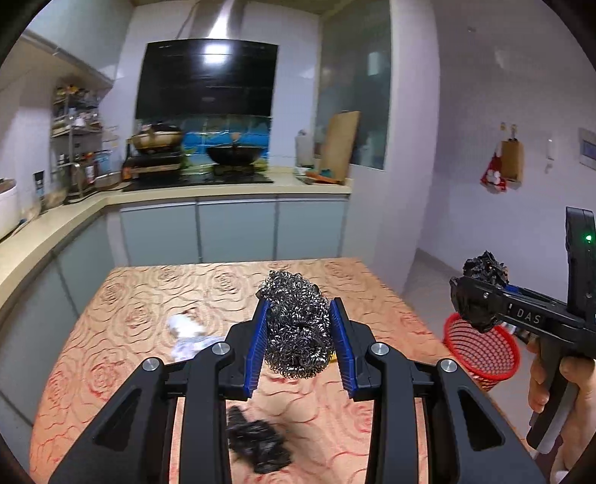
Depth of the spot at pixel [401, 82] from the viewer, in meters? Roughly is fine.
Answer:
Roughly 0.76 m
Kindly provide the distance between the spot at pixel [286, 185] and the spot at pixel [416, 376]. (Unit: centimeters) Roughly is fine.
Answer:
Roughly 104 cm
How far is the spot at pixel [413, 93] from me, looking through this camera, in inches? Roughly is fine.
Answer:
Roughly 31 in
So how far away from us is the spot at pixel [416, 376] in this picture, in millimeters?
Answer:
Roughly 63 mm
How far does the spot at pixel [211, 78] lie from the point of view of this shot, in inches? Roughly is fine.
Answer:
Roughly 42 in
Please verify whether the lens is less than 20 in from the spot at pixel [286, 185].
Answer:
No
